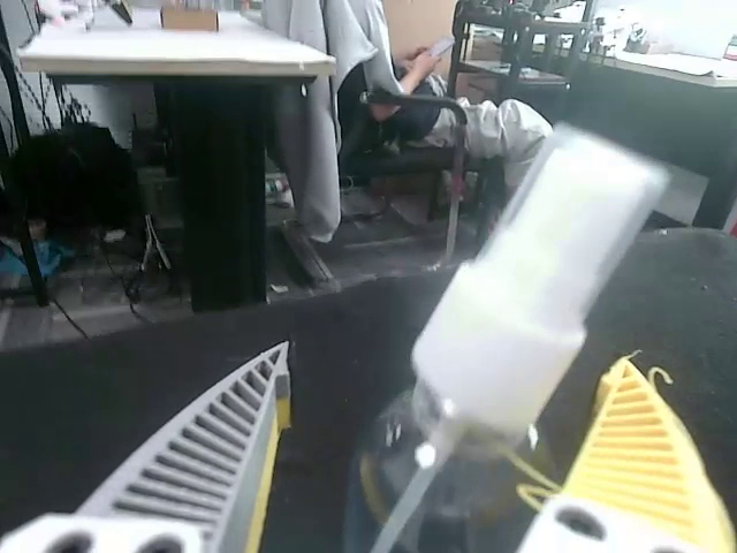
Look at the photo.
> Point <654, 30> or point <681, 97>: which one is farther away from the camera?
Point <654, 30>
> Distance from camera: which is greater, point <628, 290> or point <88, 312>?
Point <88, 312>
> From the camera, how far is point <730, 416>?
0.25 meters
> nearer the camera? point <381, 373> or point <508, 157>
Point <381, 373>
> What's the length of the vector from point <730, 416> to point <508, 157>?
1.39 meters
